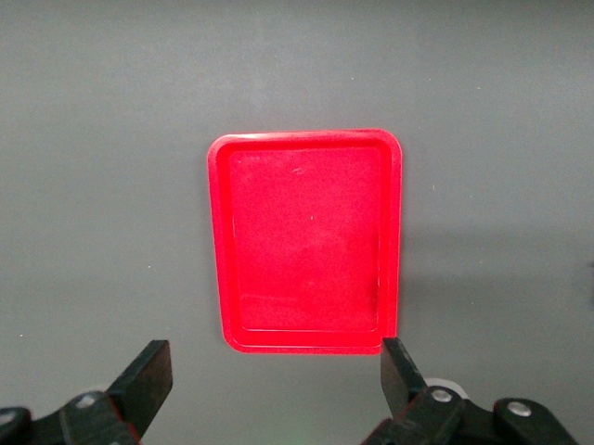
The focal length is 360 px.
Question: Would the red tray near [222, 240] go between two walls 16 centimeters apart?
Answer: No.

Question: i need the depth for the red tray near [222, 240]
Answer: About 530 millimeters.

